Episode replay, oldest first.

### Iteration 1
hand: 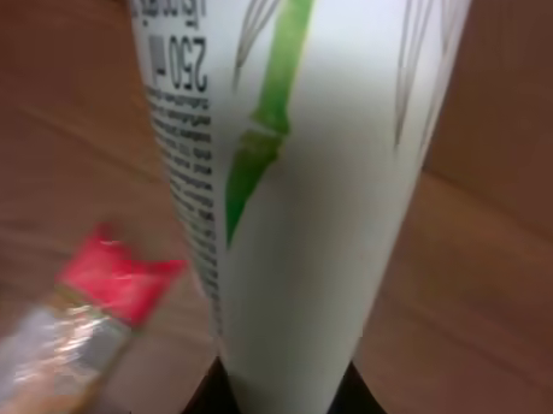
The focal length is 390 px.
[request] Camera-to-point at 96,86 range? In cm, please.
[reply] 43.6 cm
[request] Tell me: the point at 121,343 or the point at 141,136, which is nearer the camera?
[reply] The point at 121,343
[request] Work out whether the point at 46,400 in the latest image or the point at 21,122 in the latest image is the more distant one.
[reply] The point at 21,122 in the latest image

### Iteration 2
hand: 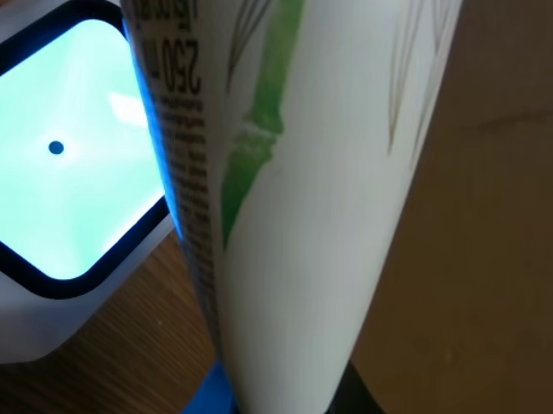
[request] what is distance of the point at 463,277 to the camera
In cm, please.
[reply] 24.5 cm

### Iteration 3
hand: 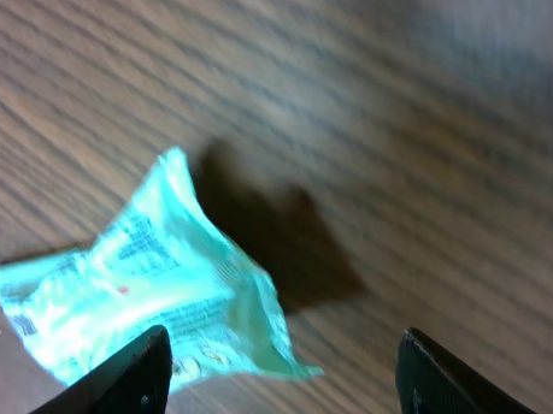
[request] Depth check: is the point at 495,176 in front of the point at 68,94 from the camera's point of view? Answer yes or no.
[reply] Yes
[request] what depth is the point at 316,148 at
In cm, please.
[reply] 13.0 cm
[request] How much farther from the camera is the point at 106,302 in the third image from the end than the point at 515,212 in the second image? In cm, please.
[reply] 13.7 cm

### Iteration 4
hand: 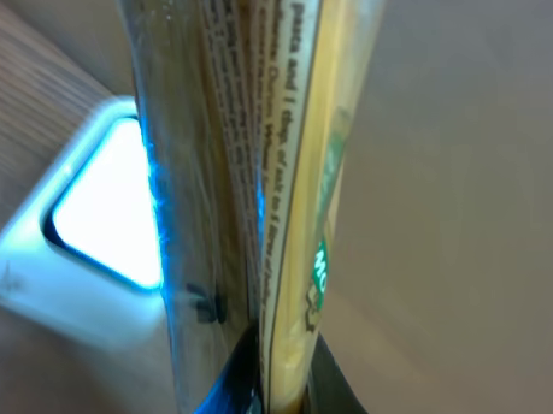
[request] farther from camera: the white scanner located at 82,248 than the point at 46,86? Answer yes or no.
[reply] No
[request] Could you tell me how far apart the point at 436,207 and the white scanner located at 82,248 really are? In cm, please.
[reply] 23.9 cm
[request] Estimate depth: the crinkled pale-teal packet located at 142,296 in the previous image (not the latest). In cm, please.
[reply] 13.2 cm
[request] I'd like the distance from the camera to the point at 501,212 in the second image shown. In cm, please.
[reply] 20.3 cm

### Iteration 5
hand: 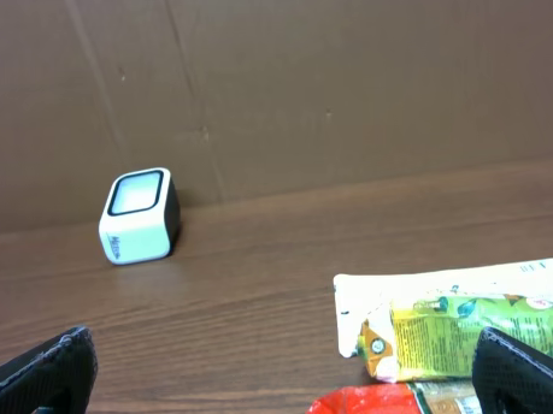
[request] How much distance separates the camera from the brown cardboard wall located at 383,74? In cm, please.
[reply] 54.4 cm
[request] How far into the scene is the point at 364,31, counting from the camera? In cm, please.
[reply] 52.3 cm
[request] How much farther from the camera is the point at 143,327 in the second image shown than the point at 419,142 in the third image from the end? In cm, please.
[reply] 10.2 cm
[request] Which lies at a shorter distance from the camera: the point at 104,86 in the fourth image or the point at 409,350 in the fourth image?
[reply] The point at 104,86 in the fourth image
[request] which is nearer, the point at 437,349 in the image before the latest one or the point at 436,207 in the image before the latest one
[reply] The point at 436,207 in the image before the latest one
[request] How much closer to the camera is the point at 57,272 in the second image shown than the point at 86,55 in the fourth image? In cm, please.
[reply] 16.5 cm
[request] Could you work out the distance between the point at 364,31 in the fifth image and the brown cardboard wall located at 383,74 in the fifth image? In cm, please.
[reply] 6.3 cm
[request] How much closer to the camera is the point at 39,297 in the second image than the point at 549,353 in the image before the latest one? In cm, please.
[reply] 25.7 cm
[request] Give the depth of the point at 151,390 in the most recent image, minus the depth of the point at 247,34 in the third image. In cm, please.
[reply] 20.5 cm
